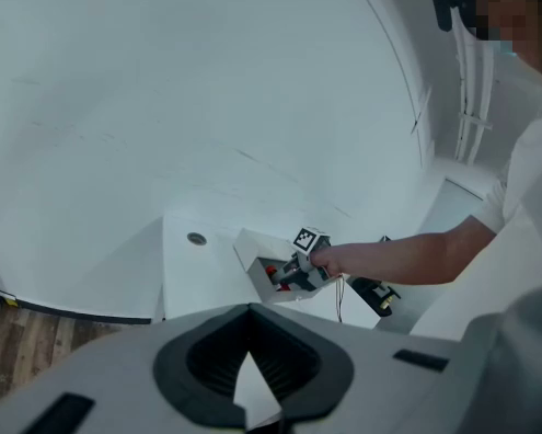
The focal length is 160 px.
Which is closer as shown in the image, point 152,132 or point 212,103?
point 152,132

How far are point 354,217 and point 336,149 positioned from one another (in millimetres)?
620

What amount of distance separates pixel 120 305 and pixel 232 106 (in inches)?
37.42

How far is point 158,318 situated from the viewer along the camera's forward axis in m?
0.636

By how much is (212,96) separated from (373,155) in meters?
0.992

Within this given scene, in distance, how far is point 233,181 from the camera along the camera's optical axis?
576 millimetres

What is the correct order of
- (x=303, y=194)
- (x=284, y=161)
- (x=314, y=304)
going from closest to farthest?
(x=314, y=304)
(x=284, y=161)
(x=303, y=194)

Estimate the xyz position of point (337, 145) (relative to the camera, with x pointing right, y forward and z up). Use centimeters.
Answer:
(32.7, 75.8, 34.5)

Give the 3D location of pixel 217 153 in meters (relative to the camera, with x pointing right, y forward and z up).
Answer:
(-0.168, 0.497, 0.206)

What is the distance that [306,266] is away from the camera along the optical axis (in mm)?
406

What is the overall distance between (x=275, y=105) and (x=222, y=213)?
43.3cm

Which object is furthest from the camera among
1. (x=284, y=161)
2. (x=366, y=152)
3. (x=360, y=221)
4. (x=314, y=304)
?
(x=360, y=221)

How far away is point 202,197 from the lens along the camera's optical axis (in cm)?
54.0

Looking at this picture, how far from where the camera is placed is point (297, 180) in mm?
731

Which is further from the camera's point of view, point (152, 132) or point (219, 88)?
point (219, 88)

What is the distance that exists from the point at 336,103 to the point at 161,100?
67.4cm

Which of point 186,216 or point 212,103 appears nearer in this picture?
point 212,103

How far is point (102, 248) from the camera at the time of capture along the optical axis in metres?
0.398

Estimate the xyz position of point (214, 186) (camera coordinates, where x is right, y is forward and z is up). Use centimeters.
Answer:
(-19.5, 54.5, 10.7)

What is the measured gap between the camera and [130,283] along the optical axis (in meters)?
0.512

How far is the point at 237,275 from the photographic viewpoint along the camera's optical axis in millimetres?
445

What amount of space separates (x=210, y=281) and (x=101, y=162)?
1.493ft

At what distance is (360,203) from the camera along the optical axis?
1.148m
